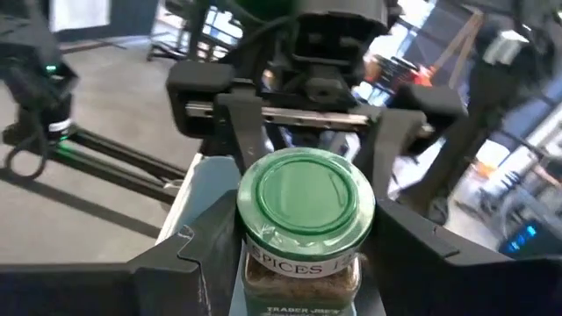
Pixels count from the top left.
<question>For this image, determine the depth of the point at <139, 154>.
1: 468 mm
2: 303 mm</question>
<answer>1</answer>
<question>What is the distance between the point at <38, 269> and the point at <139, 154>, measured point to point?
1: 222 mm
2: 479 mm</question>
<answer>2</answer>
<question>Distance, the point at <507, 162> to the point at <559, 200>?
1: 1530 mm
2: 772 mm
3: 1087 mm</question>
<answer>2</answer>
